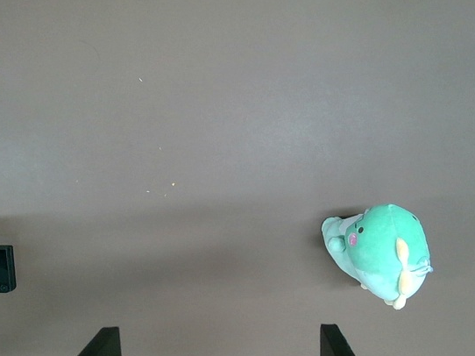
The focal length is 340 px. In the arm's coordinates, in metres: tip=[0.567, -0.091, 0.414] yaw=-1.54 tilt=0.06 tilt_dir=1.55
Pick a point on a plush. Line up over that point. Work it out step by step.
Plush: at (378, 245)
Spot straight below the gripper: (248, 216)
Gap right in the picture ≈ 0.158 m
Gap up in the picture ≈ -0.014 m
Picture right, in the arm's axes = (cos(yaw), sin(yaw)) = (cos(-1.54), sin(-1.54)) = (0.031, -1.000)
Picture up, in the arm's axes = (-sin(yaw), cos(yaw)) = (1.000, 0.031)
Move = gap right × picture right + gap up × picture up = 0.158 × (0.031, -1.000) + (-0.014) × (1.000, 0.031) = (-0.009, -0.158) m
New position = tip + move = (0.567, -0.091) + (-0.009, -0.158) = (0.558, -0.249) m
Distance to move = √((-0.009)² + (-0.158)²) = 0.158 m
Lined up before the move (within 0.02 m)? 0.158 ≥ 0.02, so no
